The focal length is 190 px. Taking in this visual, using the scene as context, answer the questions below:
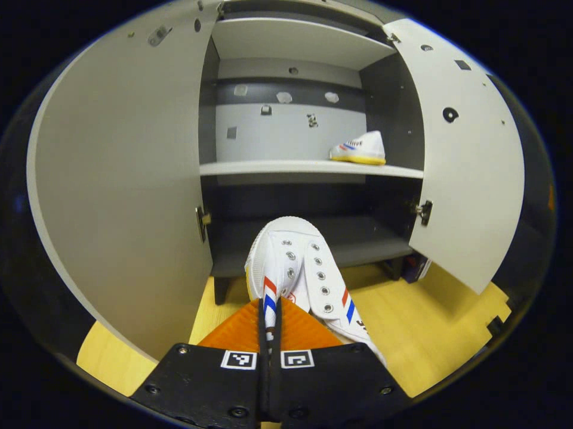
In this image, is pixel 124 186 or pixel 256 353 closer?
pixel 256 353

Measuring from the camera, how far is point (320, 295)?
14.2cm

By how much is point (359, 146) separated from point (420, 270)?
370 millimetres

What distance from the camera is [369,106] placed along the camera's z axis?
1.580 feet

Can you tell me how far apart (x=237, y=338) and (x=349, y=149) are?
0.380 meters

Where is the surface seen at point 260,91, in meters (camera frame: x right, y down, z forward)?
(-0.064, -0.401, 0.436)

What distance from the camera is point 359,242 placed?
15.78 inches

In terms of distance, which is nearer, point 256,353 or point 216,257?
point 256,353

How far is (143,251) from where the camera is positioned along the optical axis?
0.113 metres

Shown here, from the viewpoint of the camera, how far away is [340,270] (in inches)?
18.83

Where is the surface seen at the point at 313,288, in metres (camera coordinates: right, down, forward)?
(0.023, 0.070, 0.148)

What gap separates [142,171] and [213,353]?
0.144 m

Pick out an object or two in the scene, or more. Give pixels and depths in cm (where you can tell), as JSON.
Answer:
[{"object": "small square black-and-white marker", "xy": [238, 360], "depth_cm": 5.5}, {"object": "held shoe", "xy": [299, 273]}]

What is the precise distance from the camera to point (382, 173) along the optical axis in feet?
1.008

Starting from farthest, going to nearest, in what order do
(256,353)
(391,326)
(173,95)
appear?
(391,326), (173,95), (256,353)

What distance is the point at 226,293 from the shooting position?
0.385m

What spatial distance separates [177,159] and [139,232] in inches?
4.21

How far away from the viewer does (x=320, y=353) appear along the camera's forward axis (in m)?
0.061
